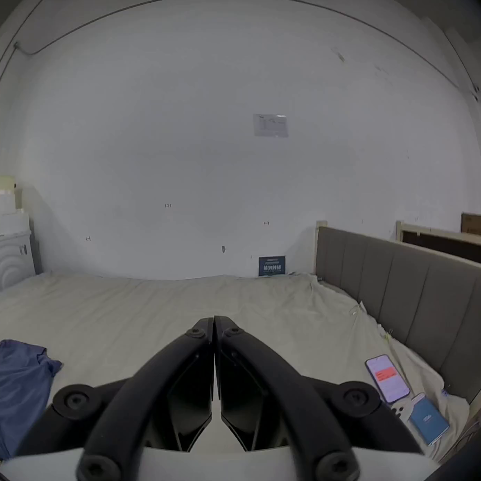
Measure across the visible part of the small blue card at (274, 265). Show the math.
Real span ≈ 17.7 cm
Edge pixels: (258, 266), (285, 265)
Span in pixels = √((285 - 258)² + (266 - 265)²) = 27 px
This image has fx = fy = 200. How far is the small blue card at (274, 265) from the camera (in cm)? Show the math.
Distance = focal length · real span / span in pixels = 200 · 17.7 / 27 = 131.1 cm
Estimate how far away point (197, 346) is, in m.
0.07
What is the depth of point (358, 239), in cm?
68.5
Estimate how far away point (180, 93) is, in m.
1.10
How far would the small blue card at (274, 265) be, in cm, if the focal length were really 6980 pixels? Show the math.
Distance = focal length · real span / span in pixels = 6980 · 17.7 / 27 = 4575.8 cm
